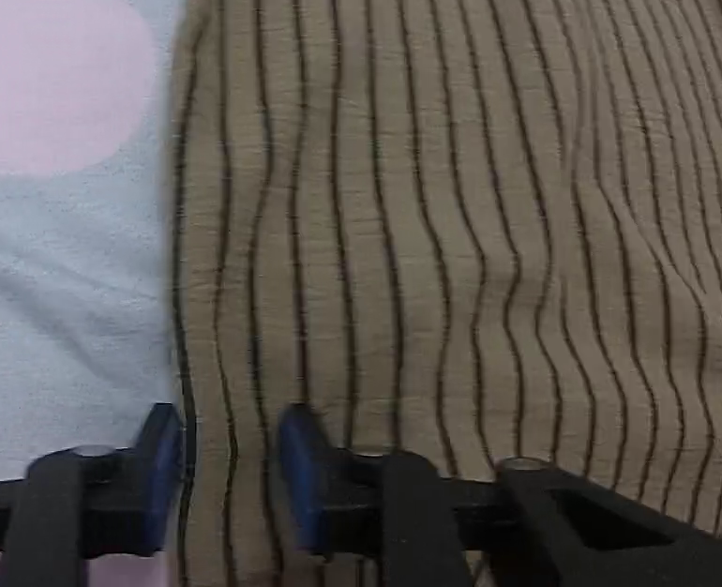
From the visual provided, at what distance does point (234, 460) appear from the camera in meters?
0.159

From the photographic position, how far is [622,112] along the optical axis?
23.4 centimetres

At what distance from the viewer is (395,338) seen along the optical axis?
0.182m

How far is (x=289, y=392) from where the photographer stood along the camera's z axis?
170 millimetres

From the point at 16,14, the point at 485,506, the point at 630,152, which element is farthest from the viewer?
the point at 630,152

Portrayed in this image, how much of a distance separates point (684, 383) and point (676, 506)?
3.9 cm

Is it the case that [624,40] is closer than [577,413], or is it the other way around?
[577,413]

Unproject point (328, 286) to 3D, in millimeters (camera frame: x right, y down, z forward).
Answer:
(-8, -2, 180)

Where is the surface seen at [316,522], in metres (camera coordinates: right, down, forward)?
(-0.006, 0.032, 0.095)

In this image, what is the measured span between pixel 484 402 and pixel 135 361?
92 mm

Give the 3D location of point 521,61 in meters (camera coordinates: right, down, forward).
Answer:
(0.057, -0.077, 0.225)

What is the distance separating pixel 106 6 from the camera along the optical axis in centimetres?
19.2

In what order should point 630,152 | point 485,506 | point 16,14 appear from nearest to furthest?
point 485,506 → point 16,14 → point 630,152

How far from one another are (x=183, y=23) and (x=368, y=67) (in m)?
0.057

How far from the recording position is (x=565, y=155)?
21.8 cm

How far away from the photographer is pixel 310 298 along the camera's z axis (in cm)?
17.8

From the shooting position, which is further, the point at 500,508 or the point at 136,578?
the point at 136,578

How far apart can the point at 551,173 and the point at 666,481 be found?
103 millimetres

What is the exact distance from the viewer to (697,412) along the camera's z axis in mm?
205

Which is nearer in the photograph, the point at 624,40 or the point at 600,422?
the point at 600,422

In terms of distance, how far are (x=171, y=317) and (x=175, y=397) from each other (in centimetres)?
2.0

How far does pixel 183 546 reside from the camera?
0.153 m

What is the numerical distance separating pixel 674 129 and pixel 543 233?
8.3cm
